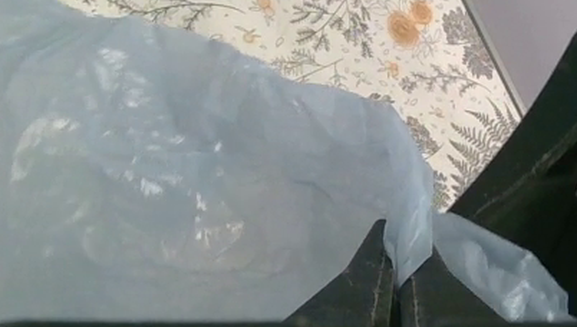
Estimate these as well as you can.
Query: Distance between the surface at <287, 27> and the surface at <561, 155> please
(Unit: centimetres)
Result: 42
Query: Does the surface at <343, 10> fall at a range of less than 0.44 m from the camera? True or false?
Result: False.
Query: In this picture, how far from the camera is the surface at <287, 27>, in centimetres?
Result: 56
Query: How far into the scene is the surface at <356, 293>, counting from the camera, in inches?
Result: 4
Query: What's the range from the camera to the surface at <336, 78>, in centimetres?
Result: 57
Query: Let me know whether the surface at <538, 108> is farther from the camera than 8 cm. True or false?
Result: True.
